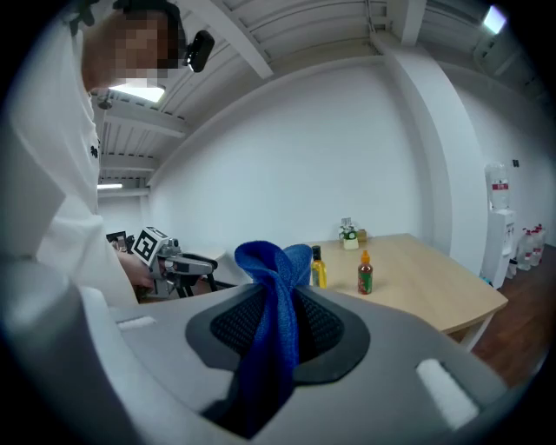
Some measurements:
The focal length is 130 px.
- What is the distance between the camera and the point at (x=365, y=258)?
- about 16.7 inches
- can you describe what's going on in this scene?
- a gripper is holding a piece of blue fabric in the foreground, with a wooden-topped table behind it that has a few bottles on it. a person in a white top stands on the left near another gripper-like device with a black and white marker. the room has white walls, and there's a water dispenser with big bottles off to the right.
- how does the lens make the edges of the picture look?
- it's a wide fisheye-style view, with curved distortion and dark corners.
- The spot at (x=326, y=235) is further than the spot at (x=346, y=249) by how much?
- about 12.7 inches
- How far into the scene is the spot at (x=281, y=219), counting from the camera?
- about 55.0 inches
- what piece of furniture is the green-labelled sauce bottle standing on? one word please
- table
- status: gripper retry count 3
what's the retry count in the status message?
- 3 retries
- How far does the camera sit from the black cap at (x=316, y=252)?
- about 18.6 inches
